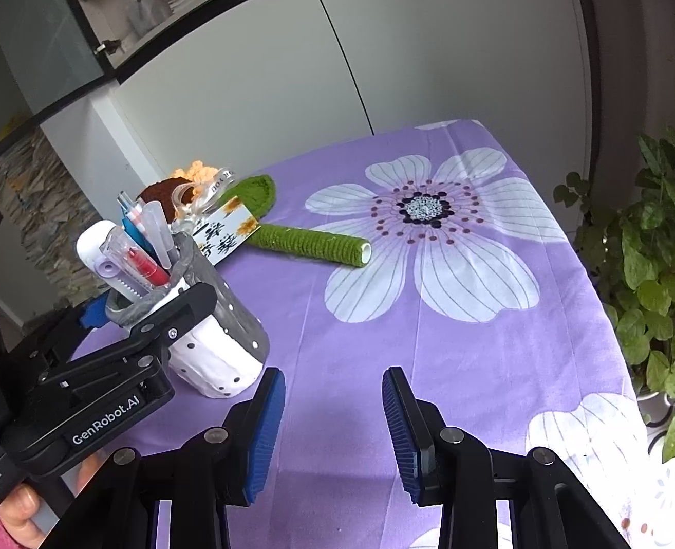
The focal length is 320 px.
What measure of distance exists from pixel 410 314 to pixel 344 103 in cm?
53.1

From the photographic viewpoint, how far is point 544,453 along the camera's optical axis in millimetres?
62

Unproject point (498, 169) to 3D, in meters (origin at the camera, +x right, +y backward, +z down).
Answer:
(0.160, -0.276, -0.107)

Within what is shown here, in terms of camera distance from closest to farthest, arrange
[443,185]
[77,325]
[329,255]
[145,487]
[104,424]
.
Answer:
1. [145,487]
2. [104,424]
3. [77,325]
4. [329,255]
5. [443,185]

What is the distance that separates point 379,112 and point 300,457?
622mm

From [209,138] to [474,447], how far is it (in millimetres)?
749

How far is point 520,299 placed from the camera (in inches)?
6.99

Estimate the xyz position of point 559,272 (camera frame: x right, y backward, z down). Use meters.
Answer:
(0.151, -0.178, -0.004)

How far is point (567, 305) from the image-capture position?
160 mm

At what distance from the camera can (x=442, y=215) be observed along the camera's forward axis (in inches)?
10.20

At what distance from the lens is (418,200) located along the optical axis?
0.919ft

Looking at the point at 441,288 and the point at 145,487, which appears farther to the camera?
the point at 441,288

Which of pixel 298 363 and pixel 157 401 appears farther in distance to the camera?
pixel 298 363

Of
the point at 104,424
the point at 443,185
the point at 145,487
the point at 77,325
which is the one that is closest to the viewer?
the point at 145,487

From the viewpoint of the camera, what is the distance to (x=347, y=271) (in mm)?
250

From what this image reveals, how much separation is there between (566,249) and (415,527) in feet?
0.669

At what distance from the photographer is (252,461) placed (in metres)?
0.069

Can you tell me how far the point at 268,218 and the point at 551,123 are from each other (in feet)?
2.144

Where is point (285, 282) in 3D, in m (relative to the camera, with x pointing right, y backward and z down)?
(-0.044, -0.266, 0.007)

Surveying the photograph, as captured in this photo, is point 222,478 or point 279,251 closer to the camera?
point 222,478

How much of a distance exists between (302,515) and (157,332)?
4.64 inches

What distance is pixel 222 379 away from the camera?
0.606ft

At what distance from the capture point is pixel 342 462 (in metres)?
0.146
